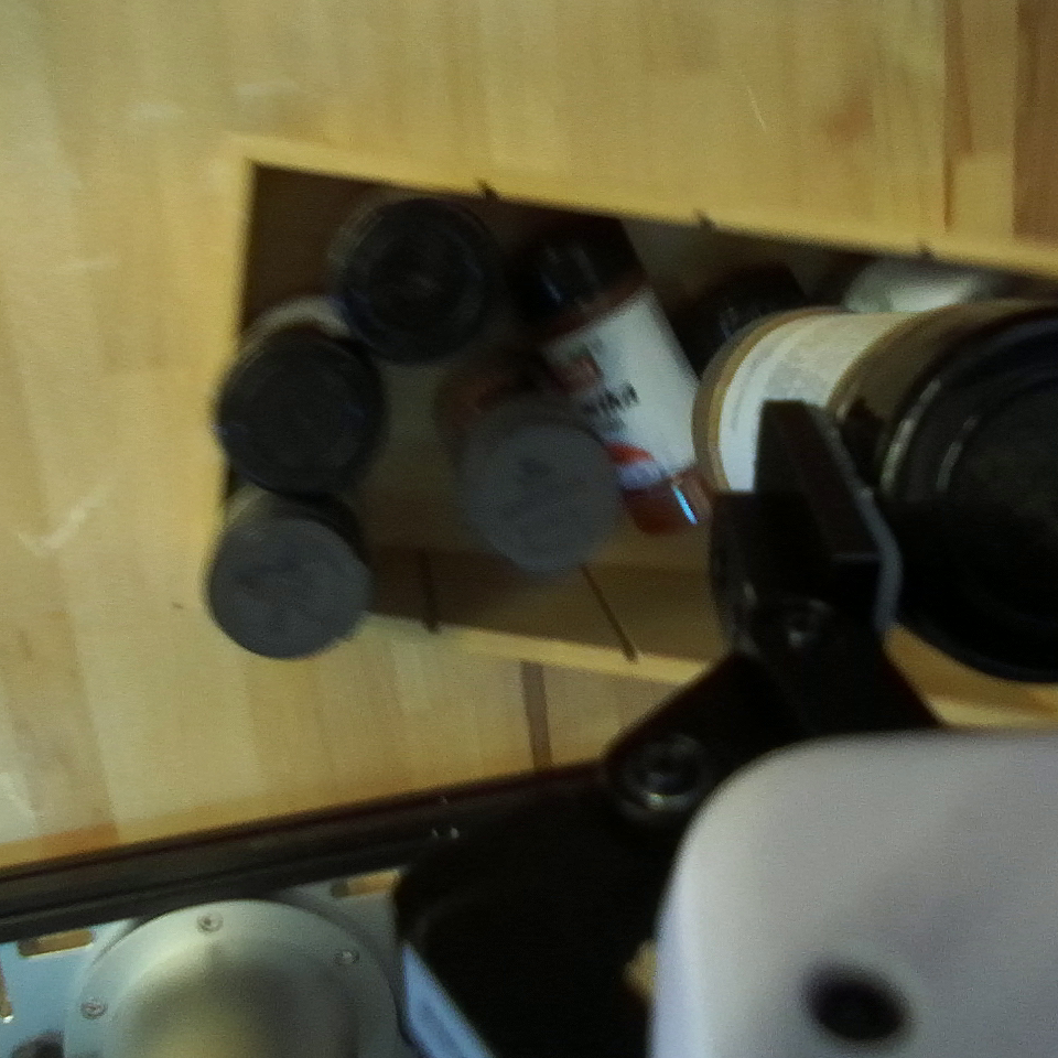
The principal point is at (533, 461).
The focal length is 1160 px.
Query: camera frame is x right, y down, z forward. where is the black lid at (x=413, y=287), in millimeters?
Result: (-30, -44, 292)
Query: Can you work out the 3D position of the spice jar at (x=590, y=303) relative to the camera? Please use x right, y down, z forward and give the numbers in millimeters.
Result: (18, -50, 371)
